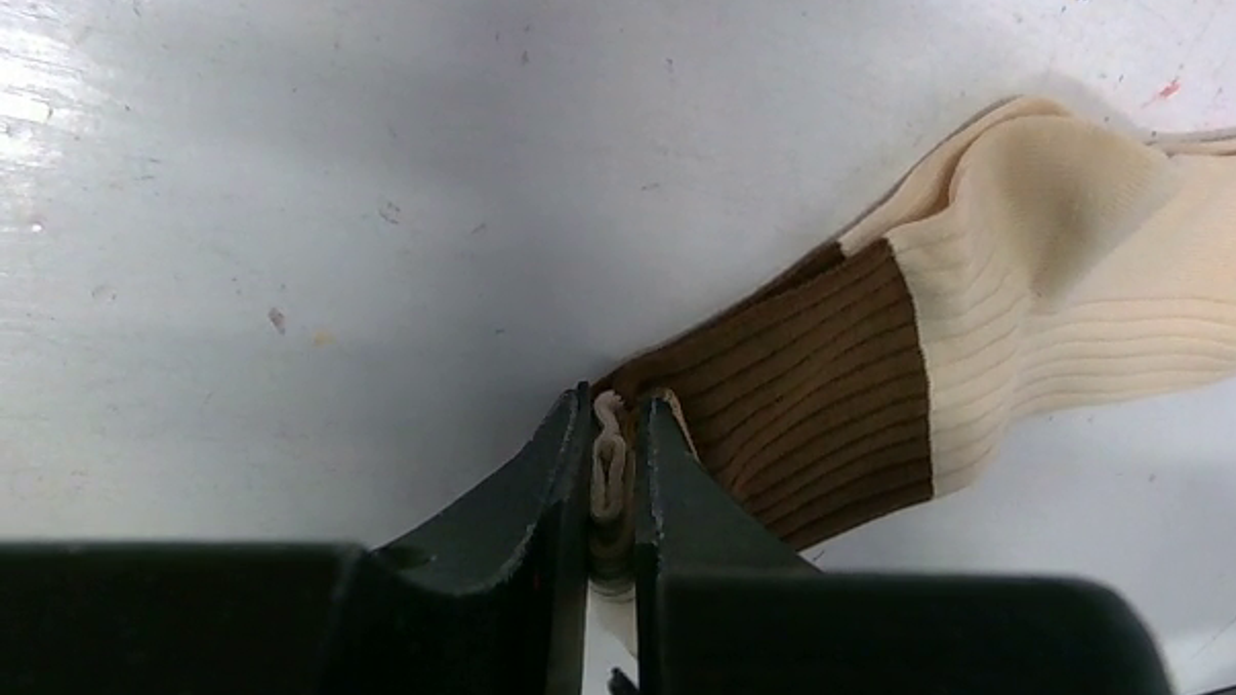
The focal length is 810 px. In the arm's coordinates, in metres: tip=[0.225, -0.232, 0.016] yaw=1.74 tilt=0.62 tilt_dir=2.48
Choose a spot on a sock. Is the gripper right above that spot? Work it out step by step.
Sock: at (1058, 261)
Going straight down, the gripper lands at: (599, 387)
Error right in the image ≈ 0.108 m
Error up in the image ≈ 0.012 m
Image right, in the arm's axes = (cos(yaw), sin(yaw)) = (cos(1.74), sin(1.74)) = (-0.168, 0.986)
Image up, in the arm's axes = (-sin(yaw), cos(yaw)) = (-0.986, -0.168)
Move = error right × image right + error up × image up = 0.108 × (-0.168, 0.986) + 0.012 × (-0.986, -0.168) = (-0.030, 0.104) m
Goal = tip + move = (0.225, -0.232) + (-0.030, 0.104) = (0.195, -0.128) m
Length of the move = √((-0.030)² + 0.104²) = 0.108 m
Lined up (within 0.02 m)? 0.108 ≥ 0.02, so no
